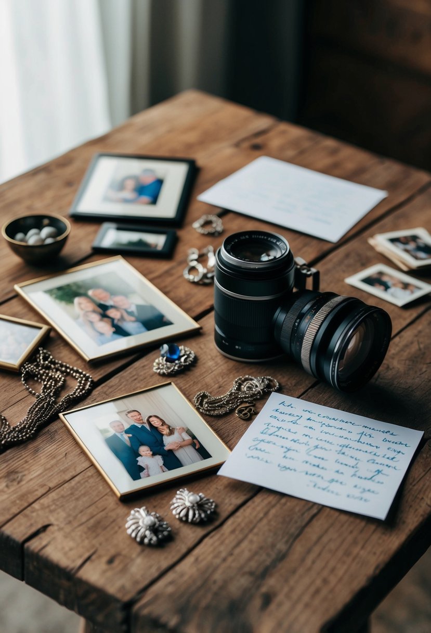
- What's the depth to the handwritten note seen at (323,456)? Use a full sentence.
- The handwritten note seen at (323,456) has a depth from the camera of 822 mm.
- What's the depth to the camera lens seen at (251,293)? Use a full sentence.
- The camera lens seen at (251,293) has a depth from the camera of 864 mm.
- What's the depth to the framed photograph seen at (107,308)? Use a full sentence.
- The framed photograph seen at (107,308) has a depth from the camera of 953 mm.
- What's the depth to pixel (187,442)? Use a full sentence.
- Pixel (187,442) has a depth from the camera of 826 mm.
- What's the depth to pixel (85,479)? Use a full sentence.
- Pixel (85,479) has a depth from the camera of 802 mm.
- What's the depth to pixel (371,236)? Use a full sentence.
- Pixel (371,236) has a depth from the camera of 1077 mm.
